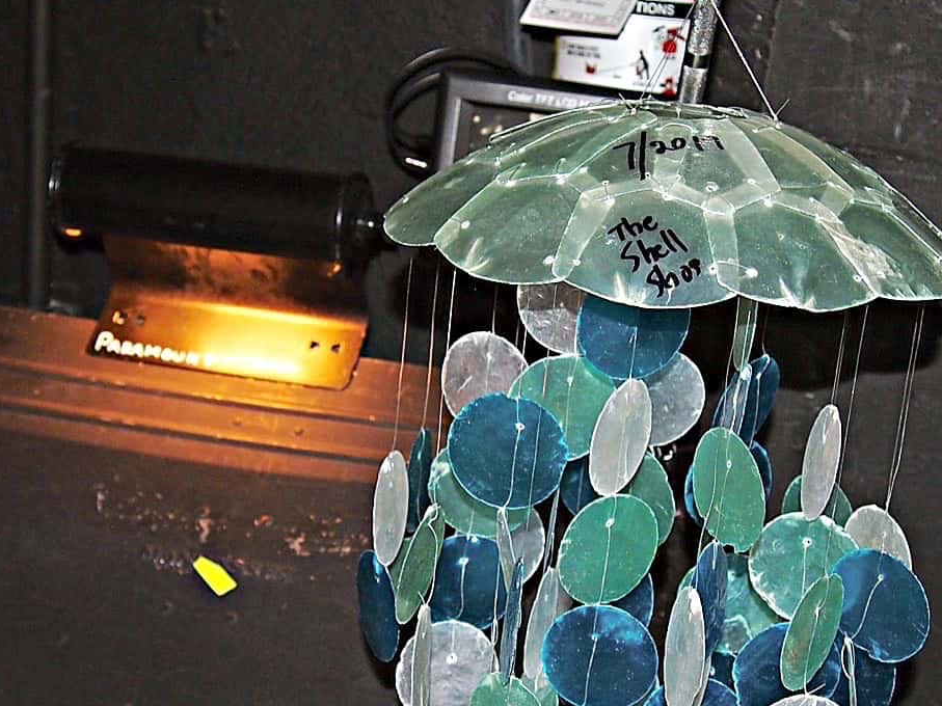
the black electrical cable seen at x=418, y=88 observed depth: 1191 mm
